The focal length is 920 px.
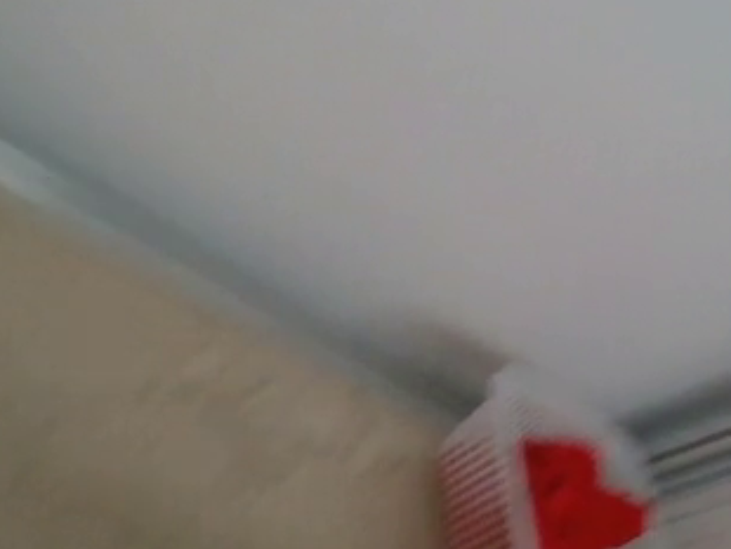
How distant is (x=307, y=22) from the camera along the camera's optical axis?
613mm

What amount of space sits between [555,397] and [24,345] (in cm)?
51.1

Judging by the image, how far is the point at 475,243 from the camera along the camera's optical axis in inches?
31.36

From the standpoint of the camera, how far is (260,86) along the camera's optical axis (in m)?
0.65

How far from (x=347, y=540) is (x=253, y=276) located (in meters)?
0.25

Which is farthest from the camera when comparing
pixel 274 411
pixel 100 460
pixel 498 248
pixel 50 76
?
pixel 498 248

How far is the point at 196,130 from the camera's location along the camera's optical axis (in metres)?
0.68

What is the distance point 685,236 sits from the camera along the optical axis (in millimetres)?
808

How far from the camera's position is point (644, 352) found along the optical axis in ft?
3.13

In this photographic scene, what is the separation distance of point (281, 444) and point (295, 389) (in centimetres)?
5.7

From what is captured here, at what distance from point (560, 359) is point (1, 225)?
58.5 cm

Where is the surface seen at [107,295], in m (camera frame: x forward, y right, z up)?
(0.623, -0.176, -0.015)

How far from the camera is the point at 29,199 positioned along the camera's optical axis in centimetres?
60.8

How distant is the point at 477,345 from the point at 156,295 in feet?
1.23

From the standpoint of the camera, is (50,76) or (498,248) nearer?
(50,76)

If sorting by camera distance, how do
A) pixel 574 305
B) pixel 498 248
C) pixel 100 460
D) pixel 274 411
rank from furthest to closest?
1. pixel 574 305
2. pixel 498 248
3. pixel 274 411
4. pixel 100 460

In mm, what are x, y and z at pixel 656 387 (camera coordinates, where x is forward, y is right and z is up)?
(1013, 320, -125)

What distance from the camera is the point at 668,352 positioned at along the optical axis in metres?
0.96

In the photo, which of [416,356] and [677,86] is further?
[416,356]

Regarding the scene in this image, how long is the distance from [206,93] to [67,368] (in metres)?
0.22

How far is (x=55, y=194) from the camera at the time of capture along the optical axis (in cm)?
63.2

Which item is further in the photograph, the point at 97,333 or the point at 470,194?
the point at 470,194

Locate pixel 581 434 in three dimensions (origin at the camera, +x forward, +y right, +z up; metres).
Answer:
(0.903, 0.212, -0.158)
